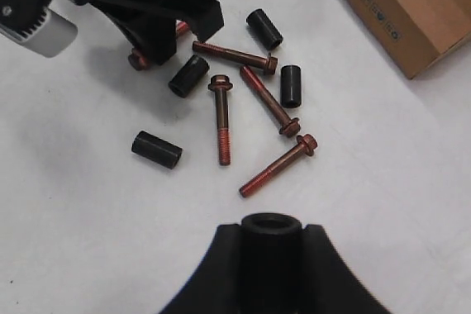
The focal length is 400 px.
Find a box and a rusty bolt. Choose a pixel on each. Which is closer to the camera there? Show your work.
Box: pixel (425, 0), depth ≈ 41.2 cm
Rusty bolt: pixel (267, 64), depth ≈ 34.3 cm
Comparison: 34.3 < 41.2
Answer: rusty bolt
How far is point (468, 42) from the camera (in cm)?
40.9
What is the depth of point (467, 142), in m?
0.373
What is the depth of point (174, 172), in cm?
31.5
